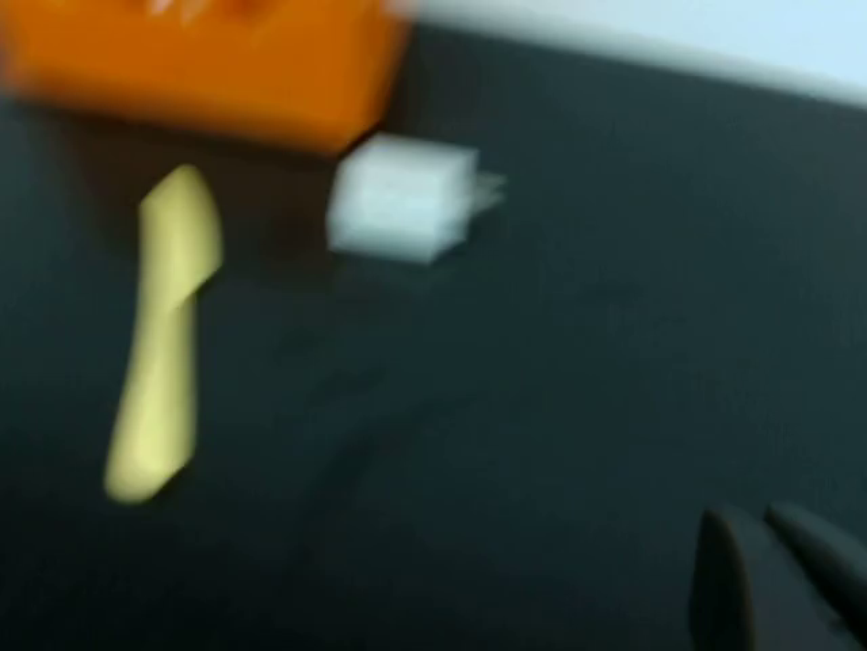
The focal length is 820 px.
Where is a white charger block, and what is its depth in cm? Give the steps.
Position in the image: (404, 193)
Endpoints: (333, 188), (472, 209)
Size in the image = √((472 - 333)² + (209 - 188)²) = 141 px
True size ≈ 7.2 cm
Distance from the camera = focal length × true size / size in the image = 820 × 7.2 / 141 = 41.9 cm
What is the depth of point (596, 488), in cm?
33.7
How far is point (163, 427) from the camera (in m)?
0.33
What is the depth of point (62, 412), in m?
0.33
